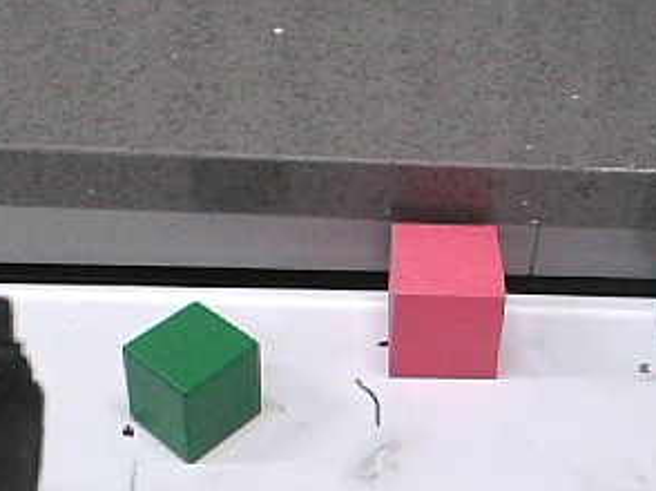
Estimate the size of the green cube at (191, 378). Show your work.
Physical size ≈ 7.2 cm
Edges: (136, 421), (248, 336)
Size in pixels = √((248 − 136)² + (421 − 336)²) = 141 px
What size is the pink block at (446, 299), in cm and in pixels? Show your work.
Physical size ≈ 8.1 cm
Edges: (446, 226), (446, 376)
Size in pixels = 376 − 226 = 150 px
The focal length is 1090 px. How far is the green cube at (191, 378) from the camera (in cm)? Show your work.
Distance = focal length × physical size / size in pixels = 1090 × 7.2 / 141 = 55.7 cm
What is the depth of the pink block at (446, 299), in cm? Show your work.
Distance = focal length × physical size / size in pixels = 1090 × 8.1 / 150 = 58.9 cm
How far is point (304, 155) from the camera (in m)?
0.604
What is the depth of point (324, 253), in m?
0.644
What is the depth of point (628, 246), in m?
0.640
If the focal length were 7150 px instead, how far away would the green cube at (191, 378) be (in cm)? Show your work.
Distance = focal length × physical size / size in pixels = 7150 × 7.2 / 141 = 365.1 cm
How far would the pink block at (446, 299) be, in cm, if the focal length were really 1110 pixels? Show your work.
Distance = focal length × physical size / size in pixels = 1110 × 8.1 / 150 = 59.9 cm
